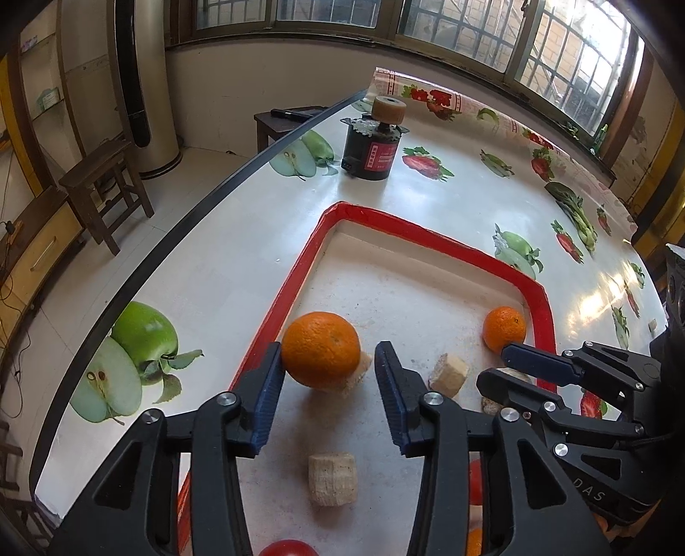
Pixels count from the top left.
distance camera to the cork-coloured wheel (centimetres): 21.5
the orange width (centimetres): 3.5
